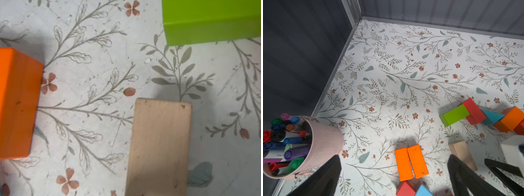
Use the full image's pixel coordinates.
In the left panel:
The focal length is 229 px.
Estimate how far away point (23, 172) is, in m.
0.146
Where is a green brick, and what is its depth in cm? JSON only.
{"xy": [218, 3], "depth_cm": 12.2}
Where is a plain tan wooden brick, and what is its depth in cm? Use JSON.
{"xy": [158, 164], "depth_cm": 11.1}
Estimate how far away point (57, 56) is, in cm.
15.9
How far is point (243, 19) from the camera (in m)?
0.122
